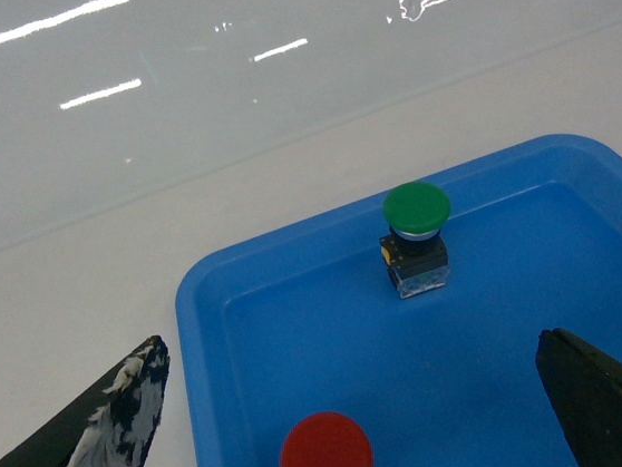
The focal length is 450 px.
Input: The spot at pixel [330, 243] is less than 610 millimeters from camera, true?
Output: Yes.
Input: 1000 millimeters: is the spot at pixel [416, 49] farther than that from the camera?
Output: No.
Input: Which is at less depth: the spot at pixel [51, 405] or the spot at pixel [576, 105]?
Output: spot at pixel [51, 405]
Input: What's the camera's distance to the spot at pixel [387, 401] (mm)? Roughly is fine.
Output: 259
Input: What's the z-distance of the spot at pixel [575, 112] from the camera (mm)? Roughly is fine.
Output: 396
